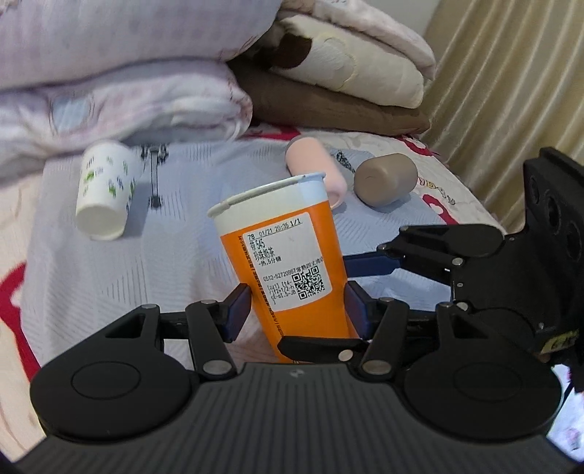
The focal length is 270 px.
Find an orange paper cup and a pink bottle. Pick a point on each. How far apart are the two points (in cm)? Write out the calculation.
Orange paper cup: at (276, 231), depth ≈ 14.3 cm
Pink bottle: at (307, 155), depth ≈ 35.6 cm
Offset across the image ≈ 10.0 cm
Depth offset = 35.6 - 14.3 = 21.3 cm
Total distance = √(offset across the image² + depth offset²) = √(10.0² + 21.3²) = 23.5 cm
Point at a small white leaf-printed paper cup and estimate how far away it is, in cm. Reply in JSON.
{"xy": [112, 168], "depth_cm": 21.3}
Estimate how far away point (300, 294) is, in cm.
14.6
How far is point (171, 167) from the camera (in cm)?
32.2
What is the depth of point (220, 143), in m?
0.374
